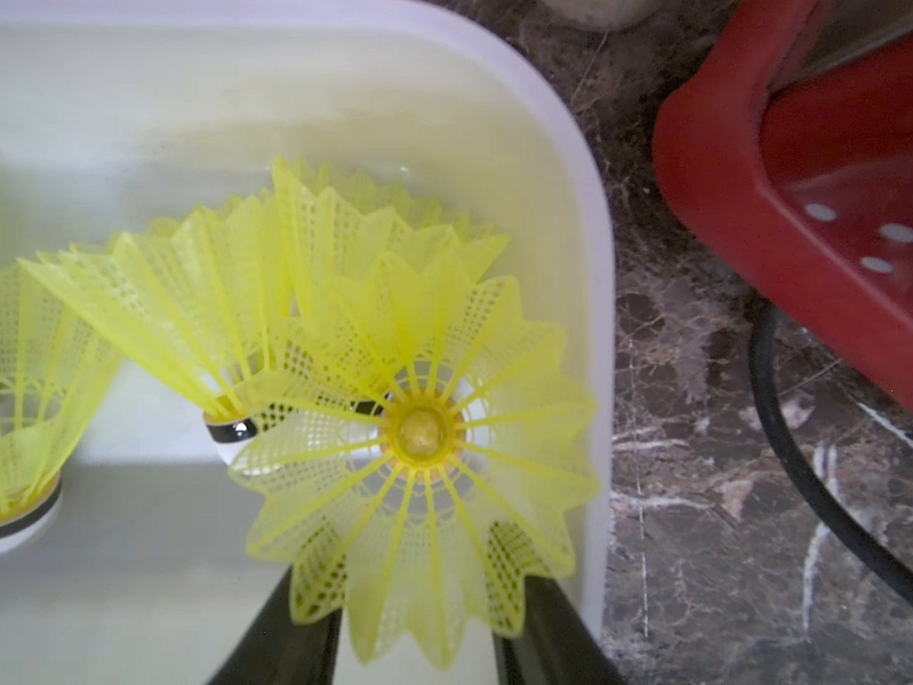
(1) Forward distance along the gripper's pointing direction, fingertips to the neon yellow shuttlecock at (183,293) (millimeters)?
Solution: 24 mm
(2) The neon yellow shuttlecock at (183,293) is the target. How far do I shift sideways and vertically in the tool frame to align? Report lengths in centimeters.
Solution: left: 5.4 cm, up: 4.8 cm
